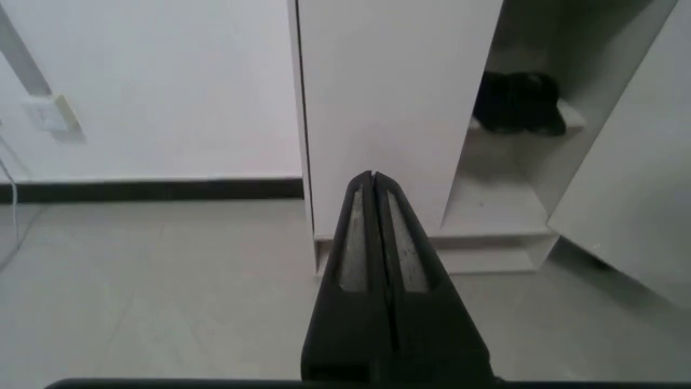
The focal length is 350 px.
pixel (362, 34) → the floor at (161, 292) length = 74.5 cm
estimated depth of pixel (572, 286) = 89.3 cm
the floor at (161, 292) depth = 85.3 cm
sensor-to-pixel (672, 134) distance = 57.4 cm
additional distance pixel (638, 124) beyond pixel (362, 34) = 10.3 cm
